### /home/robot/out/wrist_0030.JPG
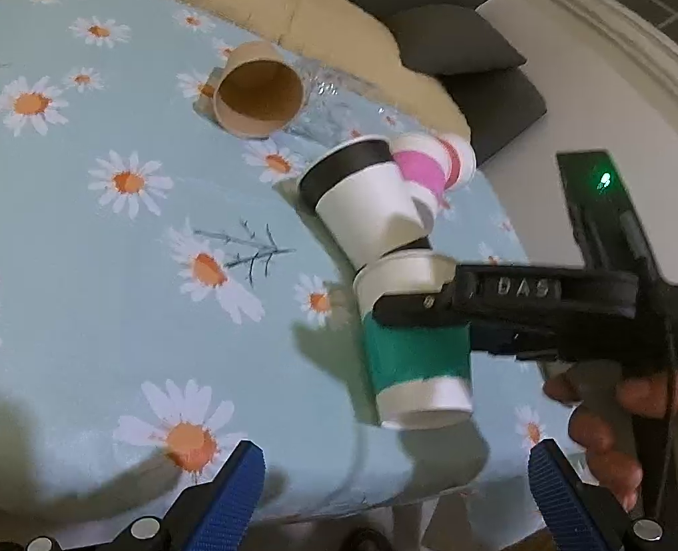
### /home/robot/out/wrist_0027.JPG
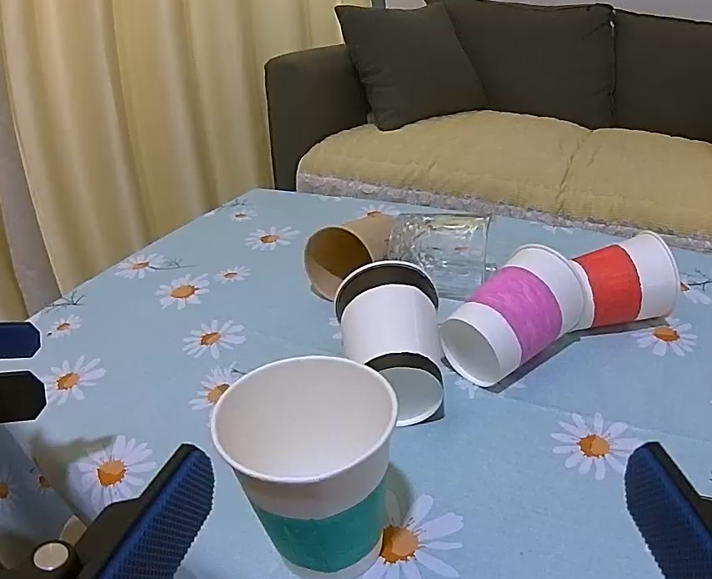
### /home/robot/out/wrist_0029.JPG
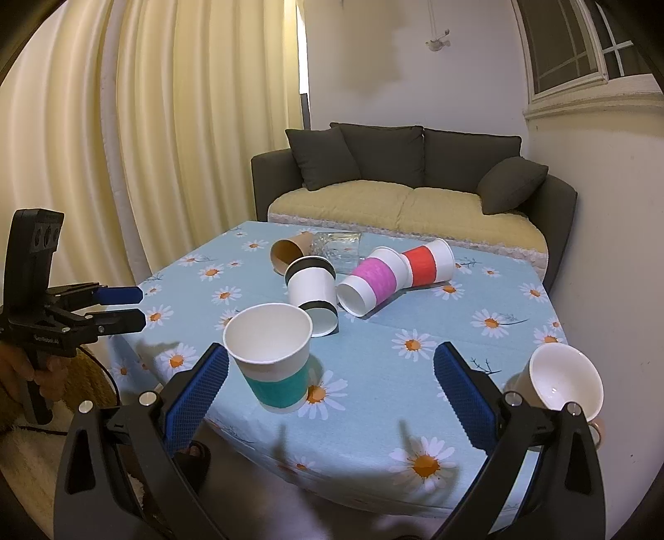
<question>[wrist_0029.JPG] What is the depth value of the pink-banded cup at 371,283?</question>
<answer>327 millimeters.</answer>
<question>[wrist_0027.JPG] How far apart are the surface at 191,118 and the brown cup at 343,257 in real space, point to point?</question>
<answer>841 millimeters.</answer>
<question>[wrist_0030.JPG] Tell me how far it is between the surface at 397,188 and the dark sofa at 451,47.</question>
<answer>899 millimeters.</answer>
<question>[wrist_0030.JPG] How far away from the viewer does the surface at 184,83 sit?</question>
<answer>308 millimeters.</answer>
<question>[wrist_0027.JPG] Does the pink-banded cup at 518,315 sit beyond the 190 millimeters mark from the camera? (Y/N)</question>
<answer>Y.</answer>
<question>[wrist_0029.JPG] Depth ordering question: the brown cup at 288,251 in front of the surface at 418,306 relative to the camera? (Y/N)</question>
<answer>N.</answer>
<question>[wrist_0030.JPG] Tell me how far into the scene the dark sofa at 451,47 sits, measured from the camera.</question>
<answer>947 millimeters.</answer>
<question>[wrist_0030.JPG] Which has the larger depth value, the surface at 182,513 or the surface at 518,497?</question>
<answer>The surface at 518,497.</answer>
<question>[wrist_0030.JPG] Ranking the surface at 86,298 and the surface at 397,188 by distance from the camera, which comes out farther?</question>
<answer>The surface at 397,188.</answer>
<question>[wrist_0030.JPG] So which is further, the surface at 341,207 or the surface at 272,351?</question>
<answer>The surface at 341,207.</answer>
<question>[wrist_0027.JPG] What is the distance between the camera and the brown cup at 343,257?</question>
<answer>470 millimeters.</answer>
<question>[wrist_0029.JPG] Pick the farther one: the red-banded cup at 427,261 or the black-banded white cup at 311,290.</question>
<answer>The red-banded cup.</answer>
